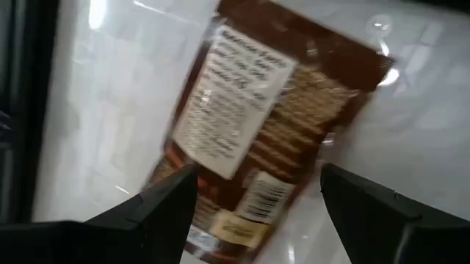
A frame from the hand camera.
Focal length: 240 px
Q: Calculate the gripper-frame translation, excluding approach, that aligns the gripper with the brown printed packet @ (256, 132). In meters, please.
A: Go 0.002 m left and 0.015 m up.
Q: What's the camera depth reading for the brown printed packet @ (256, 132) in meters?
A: 0.116 m or so.
